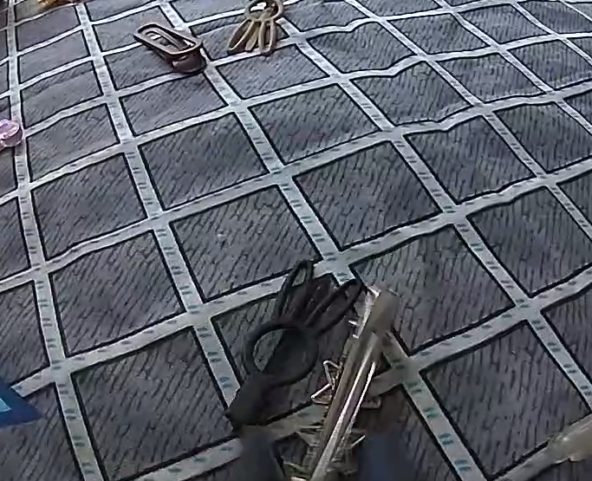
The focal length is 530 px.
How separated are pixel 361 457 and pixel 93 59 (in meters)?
0.212

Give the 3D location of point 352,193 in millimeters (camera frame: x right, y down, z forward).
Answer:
(18, -15, 175)

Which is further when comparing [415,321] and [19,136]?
[19,136]

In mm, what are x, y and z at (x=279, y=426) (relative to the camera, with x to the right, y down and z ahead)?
(-4, 46, 128)

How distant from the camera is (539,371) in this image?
0.134 metres

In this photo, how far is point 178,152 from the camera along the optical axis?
18.8 cm

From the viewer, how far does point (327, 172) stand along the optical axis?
18.1 centimetres

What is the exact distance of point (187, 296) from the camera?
15.3cm

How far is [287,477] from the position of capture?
4.68 inches

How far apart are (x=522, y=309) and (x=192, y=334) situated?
9.5 cm

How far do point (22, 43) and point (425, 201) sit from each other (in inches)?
9.11

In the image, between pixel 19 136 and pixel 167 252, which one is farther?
pixel 19 136

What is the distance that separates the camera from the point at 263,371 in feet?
0.450

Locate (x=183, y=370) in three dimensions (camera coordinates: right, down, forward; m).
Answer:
(-0.031, 0.034, 0.139)

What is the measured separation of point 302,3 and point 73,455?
0.753 feet

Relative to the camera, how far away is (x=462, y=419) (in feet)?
0.416

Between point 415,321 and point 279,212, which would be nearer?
point 415,321

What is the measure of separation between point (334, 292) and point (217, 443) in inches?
2.12

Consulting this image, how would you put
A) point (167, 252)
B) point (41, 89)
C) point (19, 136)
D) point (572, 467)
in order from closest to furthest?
point (572, 467)
point (167, 252)
point (19, 136)
point (41, 89)

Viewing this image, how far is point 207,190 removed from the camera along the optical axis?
17.9 centimetres

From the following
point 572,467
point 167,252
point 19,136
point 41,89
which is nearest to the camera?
point 572,467

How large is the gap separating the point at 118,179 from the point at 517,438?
0.501 ft

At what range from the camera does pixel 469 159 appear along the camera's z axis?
18.7 centimetres
